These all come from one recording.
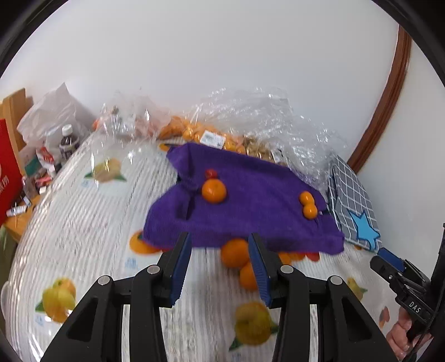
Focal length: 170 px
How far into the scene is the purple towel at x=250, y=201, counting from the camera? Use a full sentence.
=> The estimated depth of the purple towel at x=250, y=201 from the camera is 32.6 centimetres.
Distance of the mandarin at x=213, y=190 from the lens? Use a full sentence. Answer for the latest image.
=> From the lens, the mandarin at x=213, y=190 is about 27.6 centimetres away.
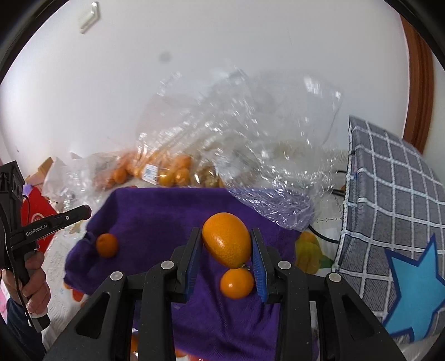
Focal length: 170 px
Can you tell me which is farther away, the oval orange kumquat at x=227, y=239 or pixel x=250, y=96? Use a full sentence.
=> Seen from the camera, of the oval orange kumquat at x=227, y=239 and pixel x=250, y=96 the further one is pixel x=250, y=96.
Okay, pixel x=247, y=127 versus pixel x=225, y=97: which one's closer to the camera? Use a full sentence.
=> The nearer to the camera, of pixel x=247, y=127 and pixel x=225, y=97, is pixel x=247, y=127.
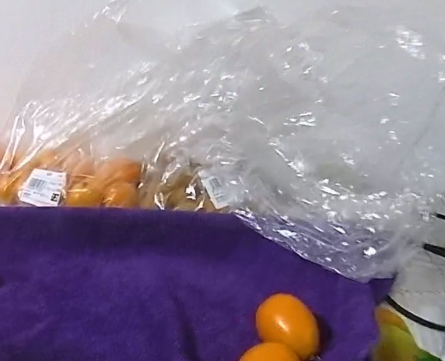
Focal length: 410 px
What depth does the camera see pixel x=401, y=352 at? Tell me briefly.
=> Pixel x=401, y=352 is at a depth of 22.5 centimetres.
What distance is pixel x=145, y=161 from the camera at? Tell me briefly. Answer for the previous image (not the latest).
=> Pixel x=145, y=161 is at a depth of 36.6 centimetres.
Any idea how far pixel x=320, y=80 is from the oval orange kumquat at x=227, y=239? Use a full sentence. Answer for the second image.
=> The distance from pixel x=320, y=80 to the oval orange kumquat at x=227, y=239 is 35.0 centimetres.
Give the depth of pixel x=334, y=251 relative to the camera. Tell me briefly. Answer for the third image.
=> The image puts pixel x=334, y=251 at a depth of 25.0 centimetres.
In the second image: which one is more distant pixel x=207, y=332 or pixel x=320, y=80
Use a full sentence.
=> Measured from the camera, the farther of pixel x=207, y=332 and pixel x=320, y=80 is pixel x=320, y=80.
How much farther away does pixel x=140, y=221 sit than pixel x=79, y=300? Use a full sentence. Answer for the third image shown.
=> With pixel x=79, y=300 set to zero depth, pixel x=140, y=221 sits at 4.2 centimetres.
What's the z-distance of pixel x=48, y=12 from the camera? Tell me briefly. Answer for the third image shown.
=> Pixel x=48, y=12 lies at roughly 42.1 centimetres from the camera.
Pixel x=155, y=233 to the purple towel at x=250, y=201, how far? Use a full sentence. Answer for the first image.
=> The segment joining pixel x=155, y=233 and the purple towel at x=250, y=201 has a length of 18.9 centimetres.
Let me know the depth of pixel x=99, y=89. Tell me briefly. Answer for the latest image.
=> The scene depth at pixel x=99, y=89 is 40.4 centimetres.
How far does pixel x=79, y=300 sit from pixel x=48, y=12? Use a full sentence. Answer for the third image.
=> Pixel x=79, y=300 lies at a distance from pixel x=48, y=12 of about 33.9 centimetres.
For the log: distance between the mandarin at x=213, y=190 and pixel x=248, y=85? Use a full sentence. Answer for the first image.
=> The real-world distance between the mandarin at x=213, y=190 and pixel x=248, y=85 is approximately 35.6 centimetres.
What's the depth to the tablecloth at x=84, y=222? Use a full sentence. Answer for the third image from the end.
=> In camera coordinates, the tablecloth at x=84, y=222 has a depth of 18.8 centimetres.
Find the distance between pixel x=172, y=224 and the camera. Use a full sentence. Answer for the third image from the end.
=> The estimated depth of pixel x=172, y=224 from the camera is 20.4 centimetres.
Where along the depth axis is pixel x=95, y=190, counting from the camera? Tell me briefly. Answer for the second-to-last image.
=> The distance between the lens and pixel x=95, y=190 is 33.2 centimetres.
